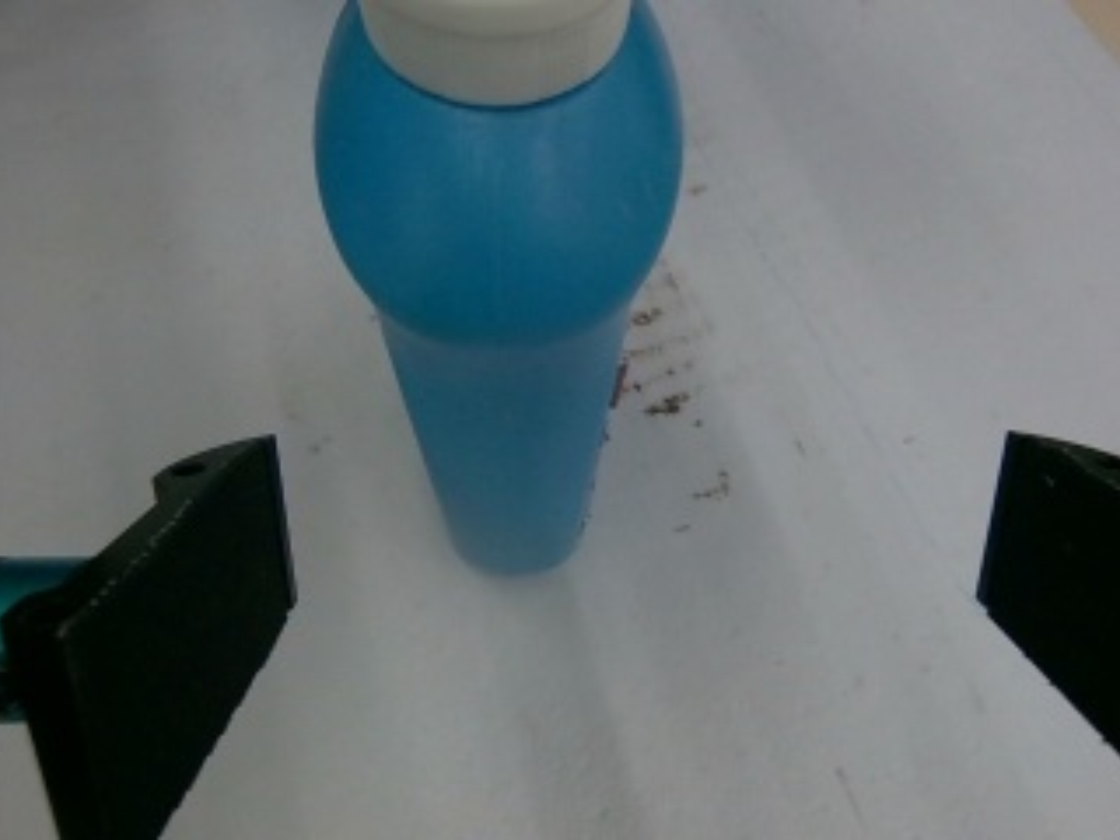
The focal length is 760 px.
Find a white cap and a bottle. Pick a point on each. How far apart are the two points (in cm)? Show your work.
White cap: at (484, 50), depth ≈ 8.3 cm
Bottle: at (498, 110), depth ≈ 9.0 cm
Difference in the image plane ≈ 0.4 cm
Depth difference = 9.0 - 8.3 = 0.7 cm
Total distance = sqrt(difference in the image plane^2 + depth difference^2) = sqrt(0.4^2 + 0.7^2) = 0.8 cm
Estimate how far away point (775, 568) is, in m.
0.245
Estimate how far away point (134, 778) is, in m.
0.066
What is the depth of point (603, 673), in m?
0.230
